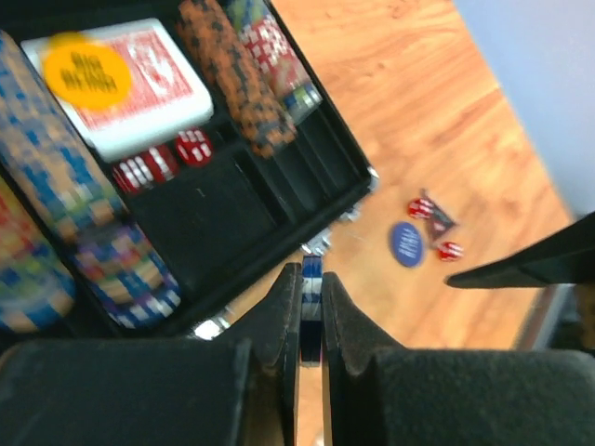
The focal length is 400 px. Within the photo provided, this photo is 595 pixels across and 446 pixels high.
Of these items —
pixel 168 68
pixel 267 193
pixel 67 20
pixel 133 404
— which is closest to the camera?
pixel 133 404

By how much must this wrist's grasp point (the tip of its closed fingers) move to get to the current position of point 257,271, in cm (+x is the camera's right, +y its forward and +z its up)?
(-3.3, 13.2, -1.4)

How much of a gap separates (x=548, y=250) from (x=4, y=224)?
0.894 ft

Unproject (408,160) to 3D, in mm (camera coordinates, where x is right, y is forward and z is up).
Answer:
(127, 452, 71)

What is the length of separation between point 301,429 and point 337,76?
336mm

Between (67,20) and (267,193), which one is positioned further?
(267,193)

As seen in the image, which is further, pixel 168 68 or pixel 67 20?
pixel 168 68

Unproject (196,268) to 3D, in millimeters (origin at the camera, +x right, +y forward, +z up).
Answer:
(-68, 277, -31)

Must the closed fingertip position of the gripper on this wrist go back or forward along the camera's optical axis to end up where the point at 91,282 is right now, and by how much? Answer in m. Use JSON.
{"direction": "forward", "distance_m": 0.067}

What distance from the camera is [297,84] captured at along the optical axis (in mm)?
322

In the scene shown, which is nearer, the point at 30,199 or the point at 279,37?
the point at 30,199

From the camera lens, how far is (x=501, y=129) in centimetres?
60.1

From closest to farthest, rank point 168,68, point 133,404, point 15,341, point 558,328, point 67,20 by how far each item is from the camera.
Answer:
1. point 133,404
2. point 15,341
3. point 67,20
4. point 168,68
5. point 558,328

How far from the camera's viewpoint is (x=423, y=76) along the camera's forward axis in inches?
20.40

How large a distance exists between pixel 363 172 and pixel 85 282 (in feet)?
0.780

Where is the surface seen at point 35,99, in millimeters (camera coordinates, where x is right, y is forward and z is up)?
(-136, 213, 64)

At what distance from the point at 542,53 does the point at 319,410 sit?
0.665 metres

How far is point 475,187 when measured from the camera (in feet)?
1.694

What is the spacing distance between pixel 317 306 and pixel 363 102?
364mm

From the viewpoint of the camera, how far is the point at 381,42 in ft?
1.595

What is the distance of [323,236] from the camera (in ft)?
1.032

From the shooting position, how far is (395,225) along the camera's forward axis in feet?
1.341

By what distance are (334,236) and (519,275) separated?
16.9 centimetres

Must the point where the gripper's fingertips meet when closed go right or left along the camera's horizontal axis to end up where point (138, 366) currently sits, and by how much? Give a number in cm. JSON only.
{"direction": "left", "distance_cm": 1.9}

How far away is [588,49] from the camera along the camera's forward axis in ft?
1.964

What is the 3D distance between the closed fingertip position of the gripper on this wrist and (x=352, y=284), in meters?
0.218

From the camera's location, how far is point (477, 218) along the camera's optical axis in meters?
0.498
